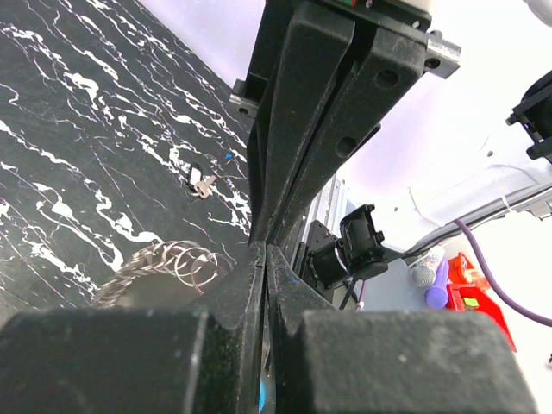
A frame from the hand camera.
Looking through the camera, the surface at (225, 162) is about 539 mm away.
The distance between the lens and the surface at (468, 58) is 565 mm.
In camera coordinates, the surface at (391, 29) has a depth of 118 mm.
Between the surface at (443, 364) and the surface at (291, 90), the one more in the foreground is the surface at (443, 364).
The range offset of the surface at (149, 210) beyond the surface at (246, 257) is 280 mm.
